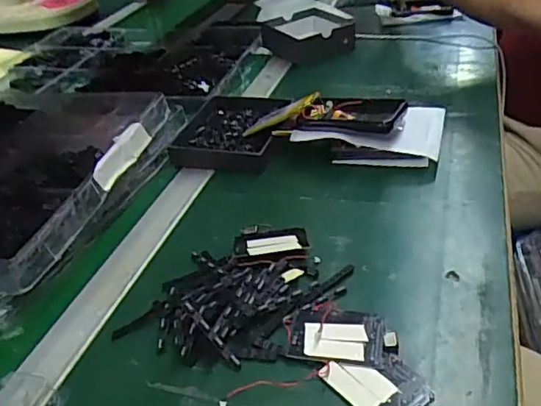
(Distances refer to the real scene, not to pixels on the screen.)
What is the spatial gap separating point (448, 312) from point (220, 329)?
0.165 meters

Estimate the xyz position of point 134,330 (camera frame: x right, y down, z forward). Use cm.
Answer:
(-10.3, 9.7, 41.8)

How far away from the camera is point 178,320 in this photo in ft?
1.326

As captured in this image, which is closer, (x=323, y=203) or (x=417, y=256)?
(x=417, y=256)

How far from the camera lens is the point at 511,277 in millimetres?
426

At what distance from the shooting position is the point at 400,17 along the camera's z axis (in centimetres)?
97.9

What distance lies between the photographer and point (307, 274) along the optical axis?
0.444 m

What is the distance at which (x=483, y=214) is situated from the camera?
0.494m

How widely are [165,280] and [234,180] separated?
0.540 feet

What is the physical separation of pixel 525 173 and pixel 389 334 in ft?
2.034

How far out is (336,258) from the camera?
0.463 metres

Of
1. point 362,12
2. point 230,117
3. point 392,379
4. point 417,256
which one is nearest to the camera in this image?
point 392,379

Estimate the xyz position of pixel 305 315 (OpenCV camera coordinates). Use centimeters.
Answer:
(2.6, 8.4, 41.0)

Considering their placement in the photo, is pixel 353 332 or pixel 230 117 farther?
pixel 230 117

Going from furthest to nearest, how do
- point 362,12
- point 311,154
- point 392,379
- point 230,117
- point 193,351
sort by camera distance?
1. point 362,12
2. point 230,117
3. point 311,154
4. point 193,351
5. point 392,379

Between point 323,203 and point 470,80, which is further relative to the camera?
point 470,80

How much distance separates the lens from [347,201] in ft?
1.767

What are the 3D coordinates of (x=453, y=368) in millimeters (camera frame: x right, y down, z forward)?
(120, 108, 361)

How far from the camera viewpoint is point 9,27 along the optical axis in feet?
4.265

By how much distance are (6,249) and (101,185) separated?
10.5 centimetres

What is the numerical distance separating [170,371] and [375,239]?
208mm

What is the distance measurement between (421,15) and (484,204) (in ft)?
1.904

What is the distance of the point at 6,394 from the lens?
0.380m
